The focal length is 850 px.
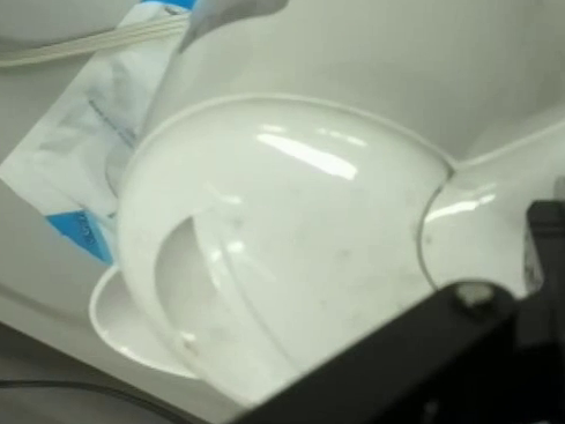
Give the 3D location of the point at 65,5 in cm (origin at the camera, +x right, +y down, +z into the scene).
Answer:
(-11.6, -11.3, 48.3)

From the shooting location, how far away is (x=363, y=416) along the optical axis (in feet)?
0.327

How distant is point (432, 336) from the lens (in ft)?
0.370

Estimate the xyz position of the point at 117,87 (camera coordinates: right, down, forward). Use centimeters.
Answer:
(-9.1, -7.1, 49.9)

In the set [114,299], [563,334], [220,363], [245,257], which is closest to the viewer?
[563,334]

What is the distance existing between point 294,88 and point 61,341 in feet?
1.578

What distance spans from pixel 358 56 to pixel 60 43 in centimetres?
33.9

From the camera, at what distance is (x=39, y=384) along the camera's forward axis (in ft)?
1.848

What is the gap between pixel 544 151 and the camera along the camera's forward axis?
172 millimetres

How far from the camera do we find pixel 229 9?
0.731ft

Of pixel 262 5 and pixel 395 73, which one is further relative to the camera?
pixel 262 5

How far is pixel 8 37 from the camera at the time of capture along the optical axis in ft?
1.675

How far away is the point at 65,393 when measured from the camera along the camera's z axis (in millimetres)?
593

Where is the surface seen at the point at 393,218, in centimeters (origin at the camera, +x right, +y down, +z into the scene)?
(2.4, 0.2, 18.6)

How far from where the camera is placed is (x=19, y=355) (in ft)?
1.999

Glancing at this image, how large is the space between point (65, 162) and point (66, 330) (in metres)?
0.139

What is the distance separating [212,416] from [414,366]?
1.716 ft

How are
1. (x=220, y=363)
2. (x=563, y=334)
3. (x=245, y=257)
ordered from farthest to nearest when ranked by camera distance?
1. (x=220, y=363)
2. (x=245, y=257)
3. (x=563, y=334)

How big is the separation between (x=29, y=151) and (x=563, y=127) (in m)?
0.430

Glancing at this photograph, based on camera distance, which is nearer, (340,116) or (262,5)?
(340,116)

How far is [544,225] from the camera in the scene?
6.20 inches

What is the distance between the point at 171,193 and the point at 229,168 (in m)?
0.019

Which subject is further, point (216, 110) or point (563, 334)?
point (216, 110)
